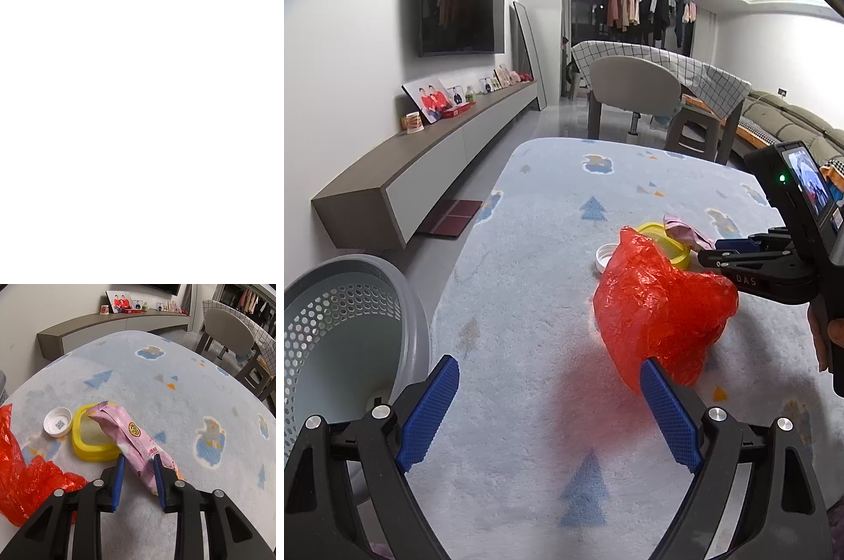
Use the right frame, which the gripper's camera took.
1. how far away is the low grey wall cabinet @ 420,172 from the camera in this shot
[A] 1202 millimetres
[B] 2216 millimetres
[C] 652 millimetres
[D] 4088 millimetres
C
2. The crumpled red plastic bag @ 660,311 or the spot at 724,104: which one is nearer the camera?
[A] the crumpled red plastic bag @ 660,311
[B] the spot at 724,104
A
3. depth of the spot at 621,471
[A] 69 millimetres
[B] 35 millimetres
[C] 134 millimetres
C
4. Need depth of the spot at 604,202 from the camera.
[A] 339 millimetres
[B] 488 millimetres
A
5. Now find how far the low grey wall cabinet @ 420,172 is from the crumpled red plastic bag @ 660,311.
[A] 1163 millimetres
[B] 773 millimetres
B
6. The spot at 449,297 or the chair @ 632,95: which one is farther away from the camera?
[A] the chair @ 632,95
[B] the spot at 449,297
A
